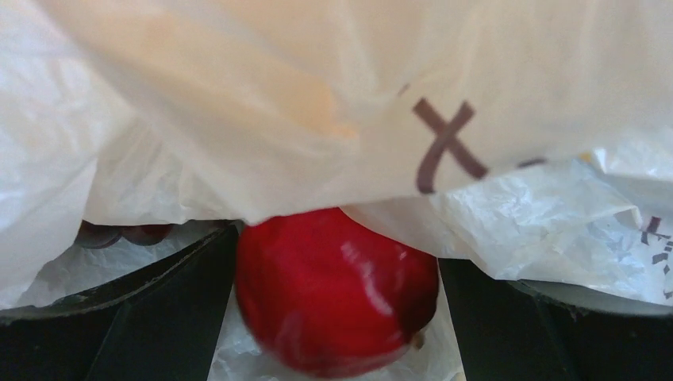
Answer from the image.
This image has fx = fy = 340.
Query: Which is closer: the glossy red apple at pixel (337, 290), the surface at (98, 294)?
Result: The surface at (98, 294).
Query: Is it the surface at (162, 155) or the surface at (581, 343) that's closer to the camera?
Result: The surface at (581, 343).
Query: distance from camera to the surface at (152, 150)? (Unit: m)
Result: 0.081m.
Query: In this picture, how far from the camera is the surface at (95, 339)? (Unit: m)
Result: 0.062m.
